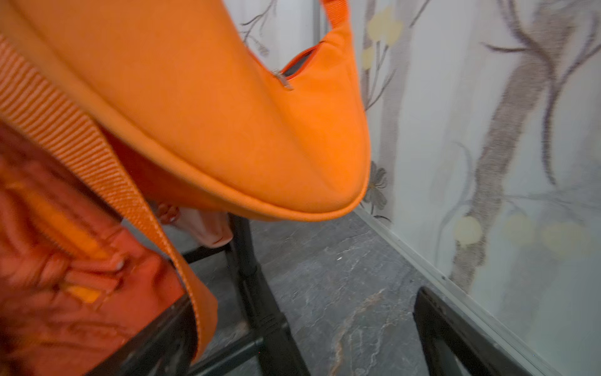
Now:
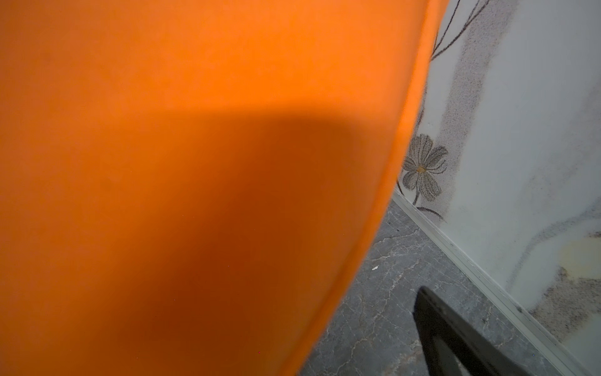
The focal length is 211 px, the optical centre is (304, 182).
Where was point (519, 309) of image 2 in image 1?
[443, 277]
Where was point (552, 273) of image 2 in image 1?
[453, 245]
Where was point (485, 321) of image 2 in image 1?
[411, 281]
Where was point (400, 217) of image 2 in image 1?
[358, 222]
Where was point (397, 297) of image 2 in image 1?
[354, 275]
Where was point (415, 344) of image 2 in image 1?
[366, 300]
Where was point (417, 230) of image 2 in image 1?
[369, 230]
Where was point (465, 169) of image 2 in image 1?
[398, 183]
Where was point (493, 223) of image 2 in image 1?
[419, 219]
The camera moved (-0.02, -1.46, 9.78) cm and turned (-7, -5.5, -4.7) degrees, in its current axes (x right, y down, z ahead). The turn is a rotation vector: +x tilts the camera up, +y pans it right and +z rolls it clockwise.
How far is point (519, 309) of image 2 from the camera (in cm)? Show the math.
Same point in image 1: (443, 277)
Lens distortion: small, but non-square pixels can throw off triangulation
Estimated depth ~ 25.6 cm
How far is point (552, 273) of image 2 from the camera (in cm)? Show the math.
Same point in image 1: (453, 245)
Lens distortion: small
Without the rotation = (453, 245) rotated by (7, 5.5, 4.7) degrees = (475, 235)
Disparity in x = 475 - 552 = -77 px
Pixels from centre = 475 - 304 = 171 px
Depth = (focal length * move right - pixels from centre * move ahead) / disparity = (211 * (-0.02) - 171 * 9.78) / (-77) = (-4.22 - 1672.38) / (-77) = -1676.6 / (-77) = 21.8 cm
